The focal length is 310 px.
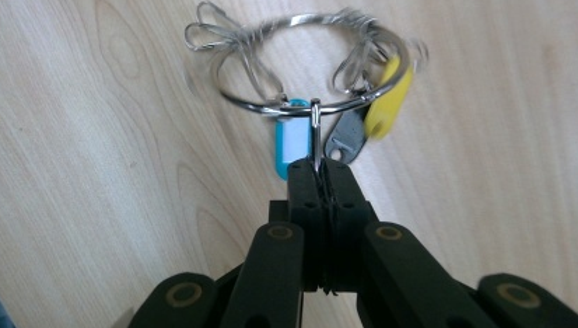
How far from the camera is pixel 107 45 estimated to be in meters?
0.162

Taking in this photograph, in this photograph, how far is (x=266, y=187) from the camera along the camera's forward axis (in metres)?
0.178

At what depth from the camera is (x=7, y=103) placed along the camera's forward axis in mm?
163

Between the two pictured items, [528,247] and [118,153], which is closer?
[118,153]

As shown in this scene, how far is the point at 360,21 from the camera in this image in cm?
16.8

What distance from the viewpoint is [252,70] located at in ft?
0.552

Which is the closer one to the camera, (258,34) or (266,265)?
(266,265)

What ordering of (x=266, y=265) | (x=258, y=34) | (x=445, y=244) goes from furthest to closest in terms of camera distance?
(x=445, y=244) → (x=258, y=34) → (x=266, y=265)

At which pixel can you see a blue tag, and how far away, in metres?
[290,145], 0.170 metres

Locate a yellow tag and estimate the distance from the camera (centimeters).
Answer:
[389, 101], 16.8 centimeters

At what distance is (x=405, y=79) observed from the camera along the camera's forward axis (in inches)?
6.73

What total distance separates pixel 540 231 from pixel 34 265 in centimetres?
30.9

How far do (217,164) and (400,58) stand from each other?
0.392 ft

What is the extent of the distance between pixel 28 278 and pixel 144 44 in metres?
0.152

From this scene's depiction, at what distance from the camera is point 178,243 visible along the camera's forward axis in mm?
178

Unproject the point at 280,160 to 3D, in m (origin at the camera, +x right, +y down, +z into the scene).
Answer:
(-0.005, -0.002, 0.172)

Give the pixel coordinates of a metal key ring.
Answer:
(308, 65)

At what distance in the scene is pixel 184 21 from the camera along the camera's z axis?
163mm

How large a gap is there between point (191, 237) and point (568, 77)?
0.241 m

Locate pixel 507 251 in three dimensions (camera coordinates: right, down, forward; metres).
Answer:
(0.139, 0.056, 0.192)
